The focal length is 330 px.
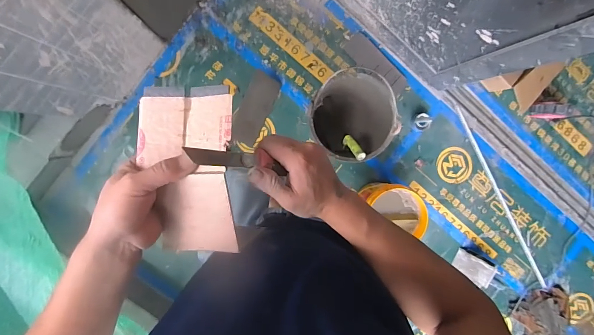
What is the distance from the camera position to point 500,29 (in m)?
0.914

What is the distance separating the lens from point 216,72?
1.331m

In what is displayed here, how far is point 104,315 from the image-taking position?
0.346 m

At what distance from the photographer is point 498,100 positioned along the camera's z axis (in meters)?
1.414

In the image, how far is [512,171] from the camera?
59.87 inches

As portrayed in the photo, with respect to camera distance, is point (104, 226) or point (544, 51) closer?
point (104, 226)

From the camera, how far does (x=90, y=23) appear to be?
0.858m

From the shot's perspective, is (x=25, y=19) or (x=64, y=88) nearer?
(x=25, y=19)

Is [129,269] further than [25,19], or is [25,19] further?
[25,19]

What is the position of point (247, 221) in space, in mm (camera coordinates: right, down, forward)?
(-98, 108, 656)

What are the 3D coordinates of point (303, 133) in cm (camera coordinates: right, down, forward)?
(2.8, -14.5, 142.1)

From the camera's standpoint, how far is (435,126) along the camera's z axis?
1.439m

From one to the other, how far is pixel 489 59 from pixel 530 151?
646 millimetres

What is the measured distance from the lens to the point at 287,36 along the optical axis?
1355 mm

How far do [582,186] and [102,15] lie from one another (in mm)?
1982

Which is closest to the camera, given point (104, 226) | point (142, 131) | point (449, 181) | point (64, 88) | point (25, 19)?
point (104, 226)

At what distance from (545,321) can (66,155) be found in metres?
2.189

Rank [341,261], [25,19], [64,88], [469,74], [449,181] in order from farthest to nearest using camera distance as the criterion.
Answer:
[449,181], [469,74], [64,88], [25,19], [341,261]

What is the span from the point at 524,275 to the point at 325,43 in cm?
139.9

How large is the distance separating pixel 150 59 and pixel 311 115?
647 millimetres

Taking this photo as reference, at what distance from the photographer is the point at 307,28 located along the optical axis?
1356 millimetres

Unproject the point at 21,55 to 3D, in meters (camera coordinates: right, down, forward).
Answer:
(-0.603, -0.245, 0.728)

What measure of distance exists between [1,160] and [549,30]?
164.5 centimetres
